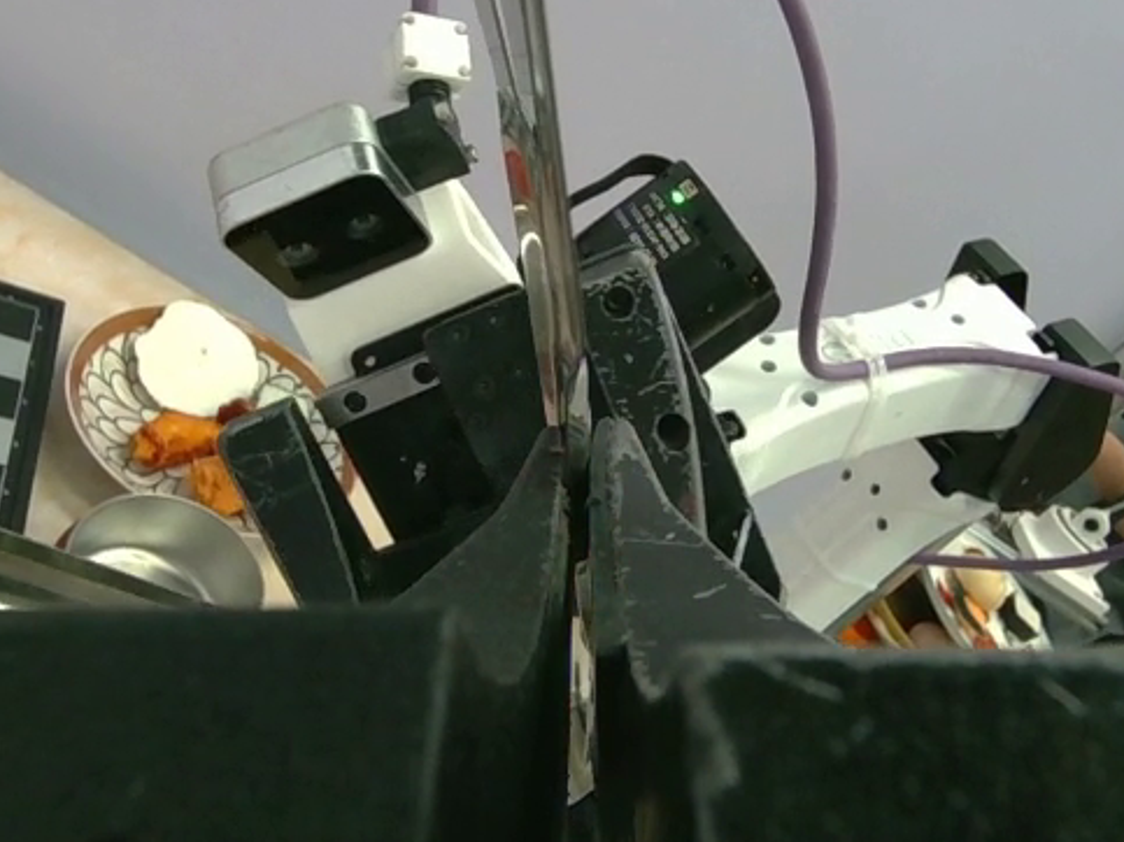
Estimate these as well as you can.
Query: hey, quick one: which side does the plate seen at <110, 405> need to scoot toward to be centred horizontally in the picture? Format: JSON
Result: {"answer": "right"}
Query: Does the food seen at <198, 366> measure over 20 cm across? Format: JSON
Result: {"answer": false}
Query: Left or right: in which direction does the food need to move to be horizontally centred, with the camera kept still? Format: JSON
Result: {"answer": "right"}
